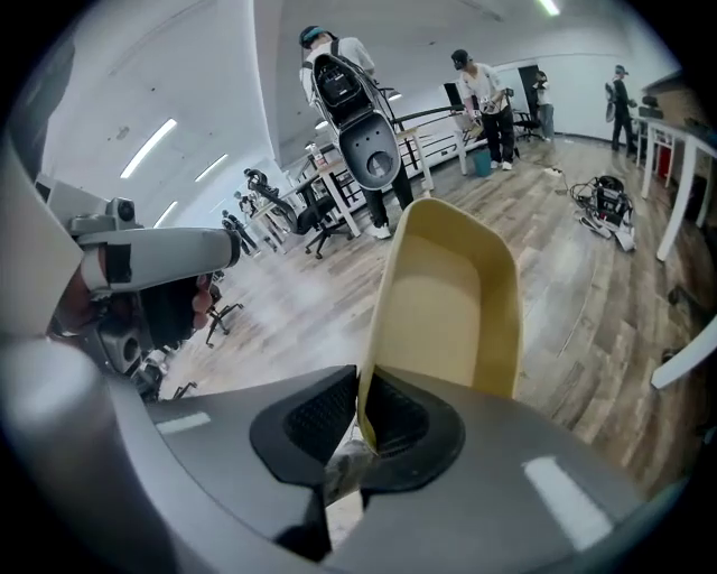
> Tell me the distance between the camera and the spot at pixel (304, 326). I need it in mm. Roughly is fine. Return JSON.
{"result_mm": 1093}
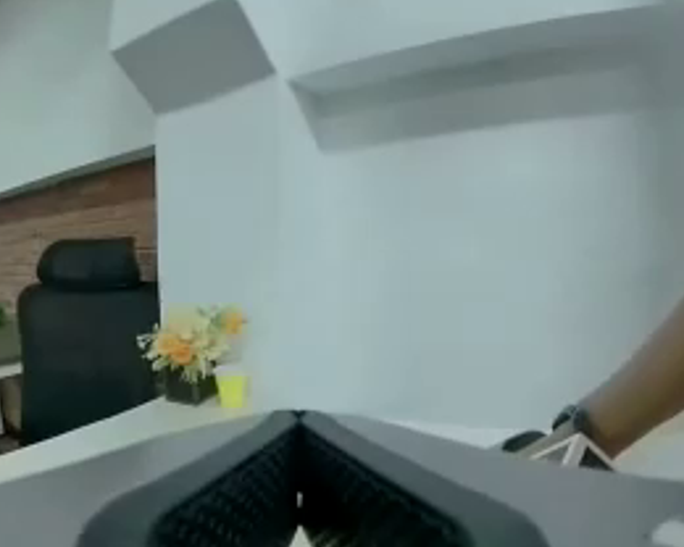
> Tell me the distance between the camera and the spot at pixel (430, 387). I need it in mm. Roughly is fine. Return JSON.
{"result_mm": 926}
